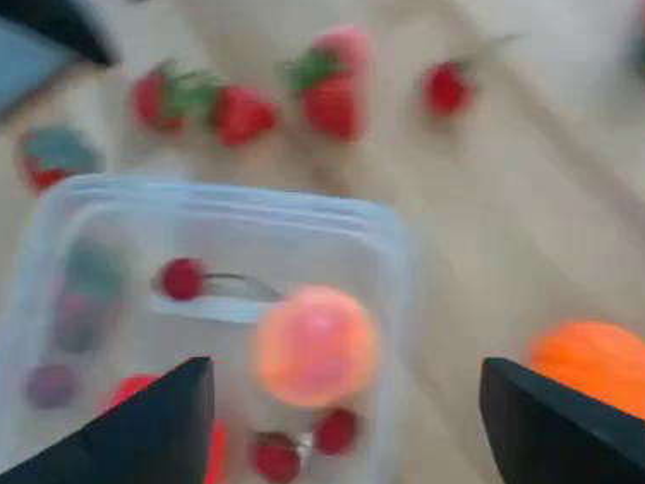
### If you stood behind the lens, would the orange round fruit at (x=592, y=356) be on your right compared to the red fruit at (x=275, y=459)?
yes

### Hit the orange round fruit at (x=592, y=356) sideways toward the nearest side edge of the frame. Which way is that, left or right?
right

